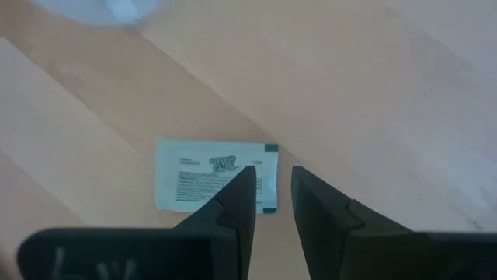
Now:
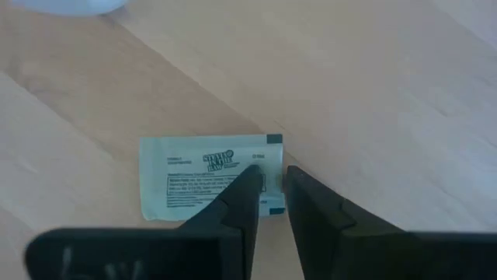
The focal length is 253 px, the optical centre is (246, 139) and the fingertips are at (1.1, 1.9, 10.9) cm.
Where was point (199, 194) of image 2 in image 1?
[203, 191]
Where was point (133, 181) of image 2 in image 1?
[151, 175]
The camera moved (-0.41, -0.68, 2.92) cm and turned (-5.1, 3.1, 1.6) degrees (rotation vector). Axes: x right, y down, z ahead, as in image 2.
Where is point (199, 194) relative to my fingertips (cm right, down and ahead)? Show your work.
Match in image 1: (203, 191)
Lens distortion: small
Without the rotation = (203, 191) rotated by (5.1, -3.1, -1.6) degrees = (191, 170)
Parallax in y = 170 - 194 = -24 px
Pixels from centre = 170 - 139 = 31 px
Depth = (focal length × move down - pixels from centre × move ahead) / parallax = (253 × (-0.68) - 31 × 2.92) / (-24) = (-172.04 - 90.52) / (-24) = -262.56 / (-24) = 10.9 cm
Right of the camera = (x - centre x) × depth / focal length = (199 - 246) × 10.9 / 253 = -2.0 cm
Down from the camera = (y - centre y) × depth / focal length = (194 - 139) × 10.9 / 253 = 2.4 cm
Offset = (right, down, depth) - fingertips = (-2.0, 2.4, 10.9) - (1.1, 1.9, 10.9) = (-3.1, 0.5, 0.0) cm
Between the fingers? maybe
